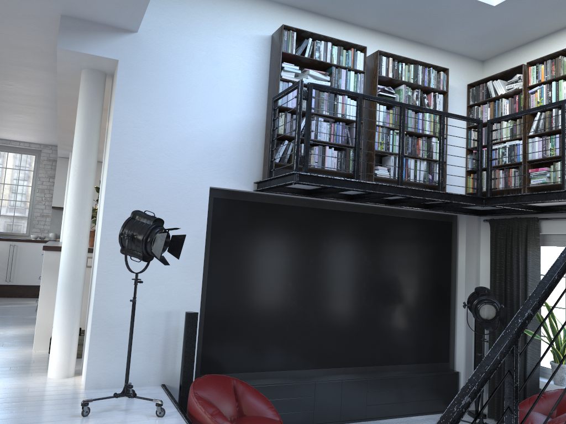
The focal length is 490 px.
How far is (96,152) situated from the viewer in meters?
4.90

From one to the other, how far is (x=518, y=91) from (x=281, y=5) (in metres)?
2.92

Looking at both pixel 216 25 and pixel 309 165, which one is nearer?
pixel 309 165

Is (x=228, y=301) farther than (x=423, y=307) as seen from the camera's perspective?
No

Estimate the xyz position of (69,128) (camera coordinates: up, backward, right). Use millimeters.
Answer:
(1002, -7725, -3361)

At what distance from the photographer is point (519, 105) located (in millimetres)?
5690

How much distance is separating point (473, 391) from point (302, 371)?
414 centimetres

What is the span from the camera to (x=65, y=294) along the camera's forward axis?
15.2 feet

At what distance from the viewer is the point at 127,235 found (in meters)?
3.80

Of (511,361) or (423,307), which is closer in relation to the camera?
(511,361)

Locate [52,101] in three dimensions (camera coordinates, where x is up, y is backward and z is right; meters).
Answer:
(1.36, -7.35, -3.45)

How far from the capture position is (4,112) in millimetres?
8180

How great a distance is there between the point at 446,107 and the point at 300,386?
3.63 m

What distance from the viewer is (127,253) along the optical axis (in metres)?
3.93

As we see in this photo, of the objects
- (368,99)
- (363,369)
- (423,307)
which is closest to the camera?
(368,99)

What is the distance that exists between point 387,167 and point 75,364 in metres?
3.83

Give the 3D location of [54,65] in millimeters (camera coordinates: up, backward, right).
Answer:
(1496, -5763, -2683)

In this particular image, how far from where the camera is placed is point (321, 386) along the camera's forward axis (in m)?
5.27

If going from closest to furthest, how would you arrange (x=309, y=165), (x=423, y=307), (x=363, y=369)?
1. (x=309, y=165)
2. (x=363, y=369)
3. (x=423, y=307)

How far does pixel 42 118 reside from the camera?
848 centimetres

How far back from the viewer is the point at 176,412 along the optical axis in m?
3.86

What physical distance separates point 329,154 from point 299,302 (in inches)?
64.6

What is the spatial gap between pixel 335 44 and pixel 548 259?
3439 millimetres
